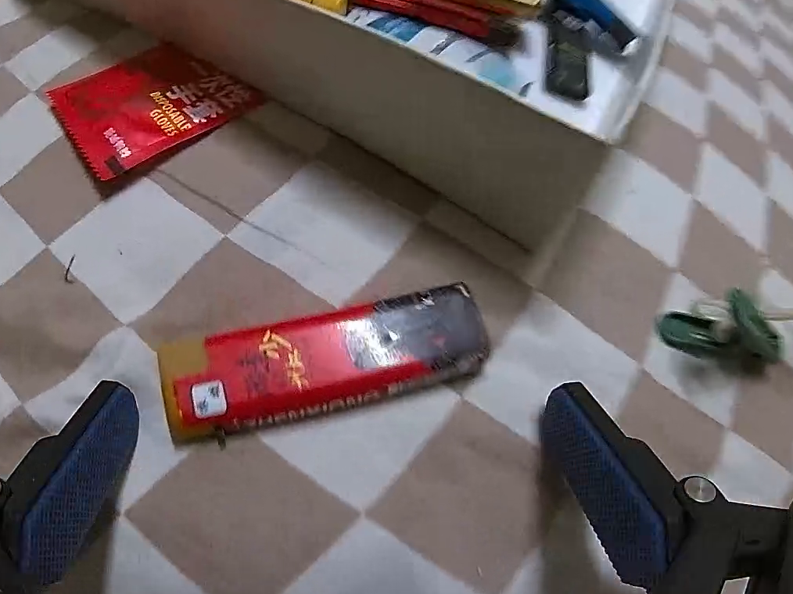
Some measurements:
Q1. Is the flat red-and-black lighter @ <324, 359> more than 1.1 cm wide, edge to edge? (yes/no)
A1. yes

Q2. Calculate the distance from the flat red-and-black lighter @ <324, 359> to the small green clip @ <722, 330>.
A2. 12.0 cm

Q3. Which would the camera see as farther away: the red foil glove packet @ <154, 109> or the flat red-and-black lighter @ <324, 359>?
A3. the red foil glove packet

